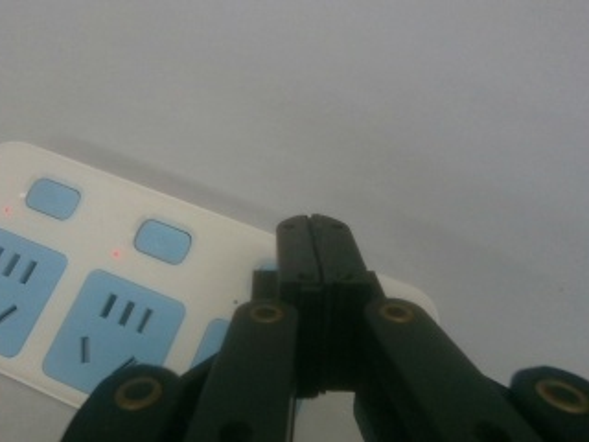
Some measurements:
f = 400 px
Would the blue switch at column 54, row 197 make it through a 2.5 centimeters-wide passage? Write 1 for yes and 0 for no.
1
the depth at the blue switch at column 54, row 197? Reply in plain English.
Its depth is about 13.6 centimeters.
